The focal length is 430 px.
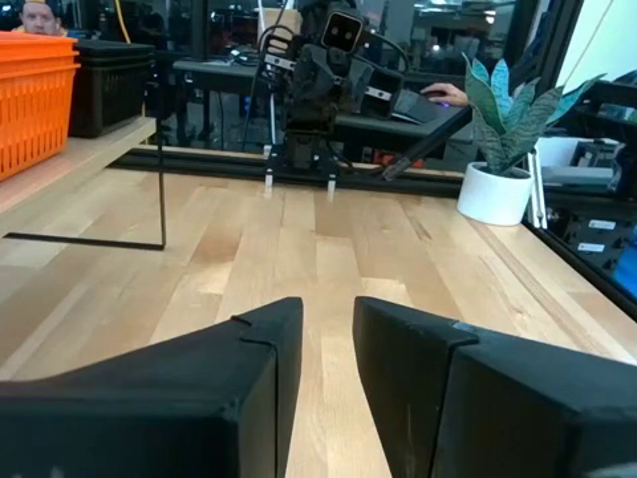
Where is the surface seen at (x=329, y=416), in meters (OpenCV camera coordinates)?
(0.007, 0.122, 0.294)

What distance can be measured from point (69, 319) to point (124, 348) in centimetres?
6.3

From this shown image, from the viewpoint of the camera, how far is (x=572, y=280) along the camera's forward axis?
538mm

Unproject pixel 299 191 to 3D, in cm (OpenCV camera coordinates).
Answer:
(-3.3, -7.8, 71.5)

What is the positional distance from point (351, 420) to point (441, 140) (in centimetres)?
56.8

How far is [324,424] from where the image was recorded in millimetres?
286

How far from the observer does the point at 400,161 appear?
755mm

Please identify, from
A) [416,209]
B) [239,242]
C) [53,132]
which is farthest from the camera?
[416,209]

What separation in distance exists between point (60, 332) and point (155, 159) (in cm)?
47.1

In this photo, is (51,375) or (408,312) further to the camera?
(51,375)

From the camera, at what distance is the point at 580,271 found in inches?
22.74

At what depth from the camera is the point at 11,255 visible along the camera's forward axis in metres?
0.419

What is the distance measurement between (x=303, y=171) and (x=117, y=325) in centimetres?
46.7

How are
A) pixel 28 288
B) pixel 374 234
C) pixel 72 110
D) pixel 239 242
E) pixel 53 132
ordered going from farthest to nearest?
pixel 374 234 → pixel 239 242 → pixel 28 288 → pixel 72 110 → pixel 53 132

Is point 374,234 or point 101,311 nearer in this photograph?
point 101,311

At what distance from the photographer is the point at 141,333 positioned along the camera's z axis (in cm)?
34.0

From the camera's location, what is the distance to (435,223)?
2.172 ft

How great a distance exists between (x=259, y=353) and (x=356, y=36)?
1.874 ft

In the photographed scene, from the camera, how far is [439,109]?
1.160 meters

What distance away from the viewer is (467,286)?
494 millimetres

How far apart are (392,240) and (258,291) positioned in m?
0.229

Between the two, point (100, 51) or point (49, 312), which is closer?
point (100, 51)

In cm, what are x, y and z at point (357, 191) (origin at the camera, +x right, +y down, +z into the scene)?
(6.6, -8.1, 75.1)
